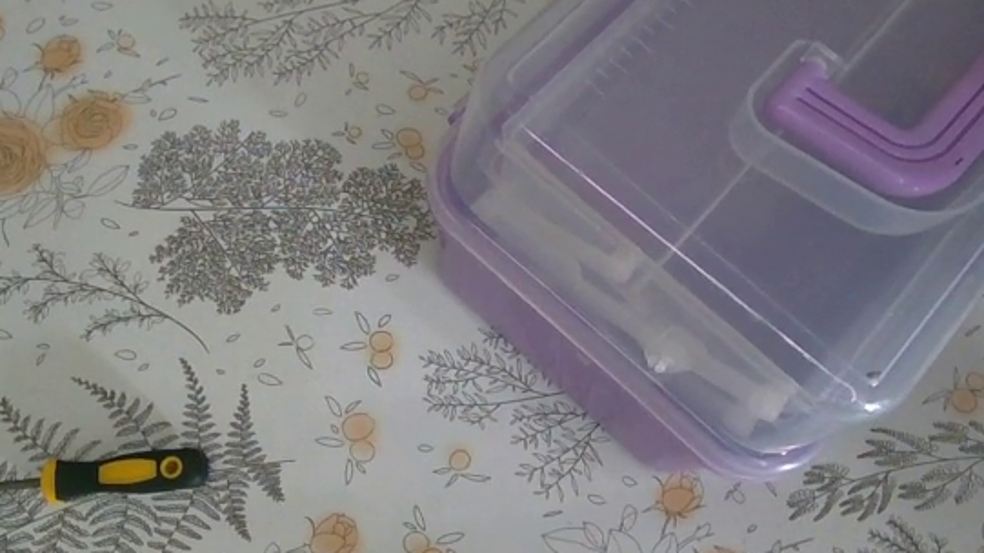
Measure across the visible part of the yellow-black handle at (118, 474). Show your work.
Actual size ≈ 6.1 cm
Endpoints: (43, 482), (208, 465)
Size in pixels = √((208 − 43)² + (482 − 465)²) = 166 px
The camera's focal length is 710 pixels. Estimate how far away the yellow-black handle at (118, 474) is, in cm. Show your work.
Distance = focal length × actual size / size in pixels = 710 × 6.1 / 166 = 26.1 cm
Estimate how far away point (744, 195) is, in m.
0.193
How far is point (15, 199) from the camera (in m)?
0.304
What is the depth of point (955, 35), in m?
0.202
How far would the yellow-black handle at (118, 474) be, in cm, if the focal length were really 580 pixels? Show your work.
Distance = focal length × actual size / size in pixels = 580 × 6.1 / 166 = 21.3 cm
